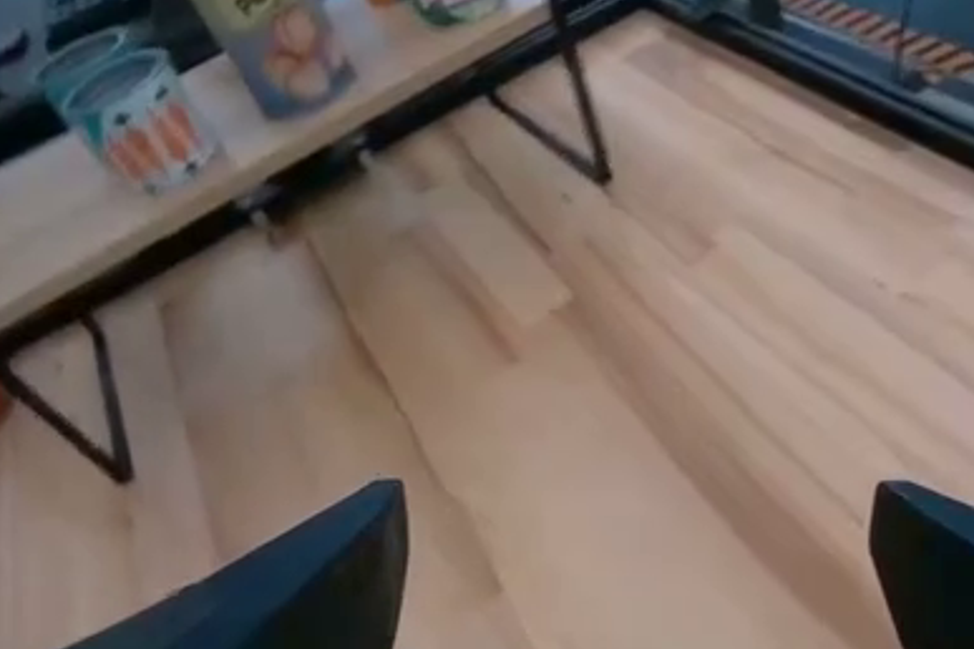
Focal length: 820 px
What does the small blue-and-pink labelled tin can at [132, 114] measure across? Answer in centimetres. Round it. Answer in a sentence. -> In reality, the small blue-and-pink labelled tin can at [132, 114] is 6 centimetres wide.
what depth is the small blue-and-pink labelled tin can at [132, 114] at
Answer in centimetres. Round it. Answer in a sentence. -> Along the camera's viewing axis, the small blue-and-pink labelled tin can at [132, 114] is 46 centimetres out.
